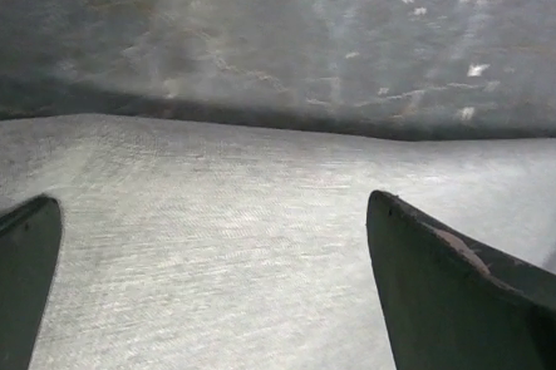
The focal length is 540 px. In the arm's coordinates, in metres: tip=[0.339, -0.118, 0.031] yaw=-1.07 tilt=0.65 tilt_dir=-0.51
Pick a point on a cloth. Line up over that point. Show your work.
Cloth: pixel (212, 261)
Spot straight below the gripper: (174, 172)
Offset right in the image ≈ 0.017 m
Offset up in the image ≈ -0.050 m
Image right, in the arm's axes = (cos(yaw), sin(yaw)) = (cos(-1.07), sin(-1.07)) = (0.480, -0.877)
Image up, in the arm's axes = (-sin(yaw), cos(yaw)) = (0.877, 0.480)
Move = offset right × image right + offset up × image up = 0.017 × (0.480, -0.877) + (-0.050) × (0.877, 0.480) = (-0.036, -0.039) m
Target = tip + move = (0.339, -0.118) + (-0.036, -0.039) = (0.303, -0.157) m
Length of the move = √((-0.036)² + (-0.039)²) = 0.053 m
Lined up before the move (within 0.02 m)? 0.053 ≥ 0.02, so no
